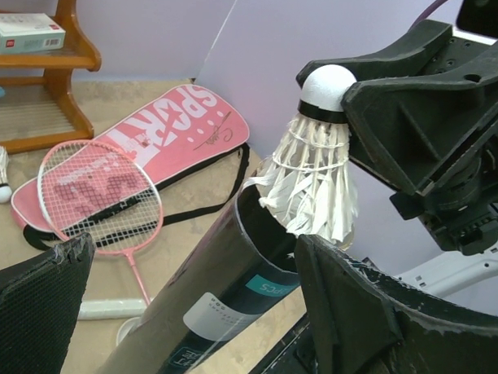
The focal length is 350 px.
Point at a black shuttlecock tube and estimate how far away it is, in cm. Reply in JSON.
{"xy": [236, 275], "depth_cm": 21.1}
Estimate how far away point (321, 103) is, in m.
0.162
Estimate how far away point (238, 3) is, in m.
0.974
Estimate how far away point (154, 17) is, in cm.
83.8
